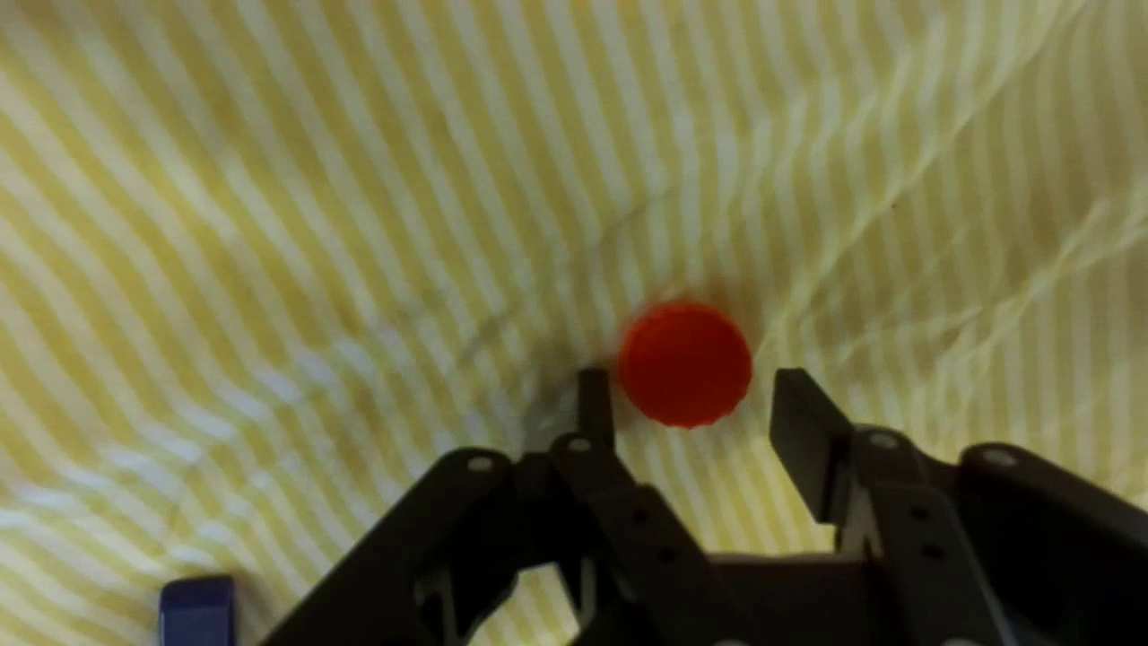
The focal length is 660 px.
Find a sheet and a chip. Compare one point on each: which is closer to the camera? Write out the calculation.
Sheet: pixel (270, 270), depth ≈ 12.9 cm
Chip: pixel (686, 363), depth ≈ 15.7 cm
Depths: 12.9 < 15.7
Answer: sheet
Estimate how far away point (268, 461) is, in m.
0.148
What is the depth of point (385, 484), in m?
0.157
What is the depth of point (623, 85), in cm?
12.7
